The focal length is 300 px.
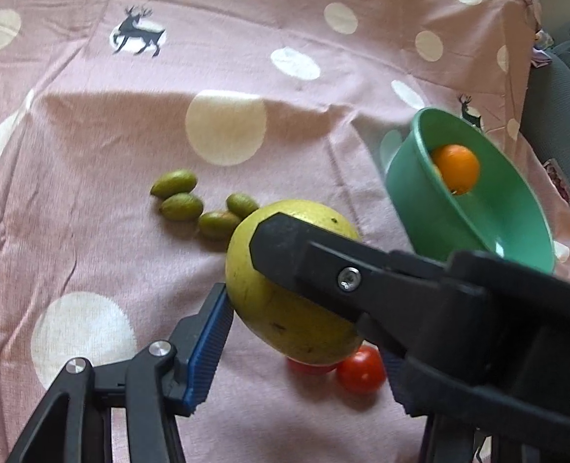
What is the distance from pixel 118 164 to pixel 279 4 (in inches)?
14.51

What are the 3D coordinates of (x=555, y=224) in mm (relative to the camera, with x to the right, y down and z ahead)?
(607, -5, 476)

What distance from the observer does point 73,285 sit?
14.5 centimetres

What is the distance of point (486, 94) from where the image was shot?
48.3 cm

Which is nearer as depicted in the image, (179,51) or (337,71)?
(179,51)

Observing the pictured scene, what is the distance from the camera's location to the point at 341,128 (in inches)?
10.11

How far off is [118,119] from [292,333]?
19.3 centimetres

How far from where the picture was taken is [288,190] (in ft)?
0.76

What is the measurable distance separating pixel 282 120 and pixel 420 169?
0.12m

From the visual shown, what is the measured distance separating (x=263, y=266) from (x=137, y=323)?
0.11 metres

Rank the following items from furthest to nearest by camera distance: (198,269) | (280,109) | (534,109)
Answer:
(534,109) > (280,109) > (198,269)

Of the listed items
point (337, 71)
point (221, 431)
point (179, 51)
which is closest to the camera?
point (221, 431)

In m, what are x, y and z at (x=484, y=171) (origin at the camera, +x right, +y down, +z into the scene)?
(0.238, -0.070, 0.301)

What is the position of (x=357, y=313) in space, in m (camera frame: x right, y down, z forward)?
(0.016, 0.018, 0.063)

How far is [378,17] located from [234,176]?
0.47 m

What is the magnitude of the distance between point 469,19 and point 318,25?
360mm

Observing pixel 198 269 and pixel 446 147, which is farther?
pixel 446 147

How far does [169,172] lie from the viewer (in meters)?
0.19

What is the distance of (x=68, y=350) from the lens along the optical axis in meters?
0.13

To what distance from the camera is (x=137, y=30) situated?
0.26m

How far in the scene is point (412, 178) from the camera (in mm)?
215

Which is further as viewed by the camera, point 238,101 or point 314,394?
point 238,101

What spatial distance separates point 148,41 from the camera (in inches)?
10.20
